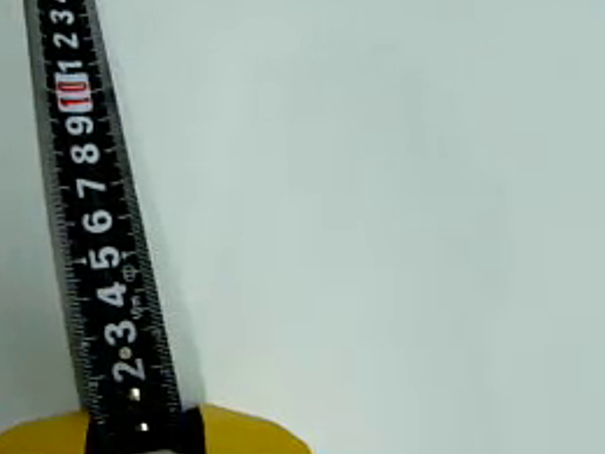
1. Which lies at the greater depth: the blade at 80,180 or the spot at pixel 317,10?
It would be the spot at pixel 317,10.
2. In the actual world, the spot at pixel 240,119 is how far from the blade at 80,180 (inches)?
My estimate is 2.2 in.
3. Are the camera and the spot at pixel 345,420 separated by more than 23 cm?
No
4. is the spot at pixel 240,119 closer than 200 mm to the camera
Yes
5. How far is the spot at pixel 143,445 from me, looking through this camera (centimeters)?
The spot at pixel 143,445 sits about 10.4 cm away.
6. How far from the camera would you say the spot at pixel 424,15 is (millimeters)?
Its depth is about 181 mm.
